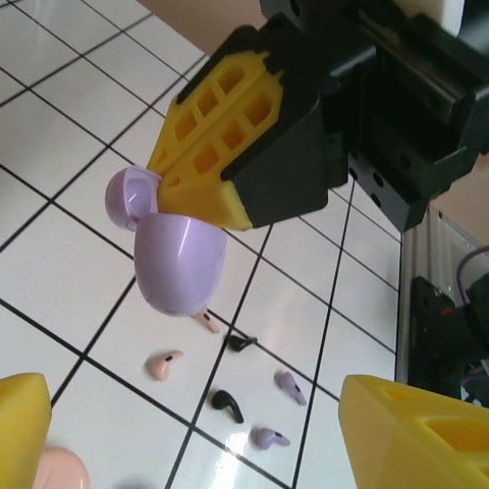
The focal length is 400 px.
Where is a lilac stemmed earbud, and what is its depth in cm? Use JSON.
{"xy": [287, 384], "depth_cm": 36.9}
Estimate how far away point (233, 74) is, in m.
0.145
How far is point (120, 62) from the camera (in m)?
0.506
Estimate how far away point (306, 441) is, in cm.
35.1
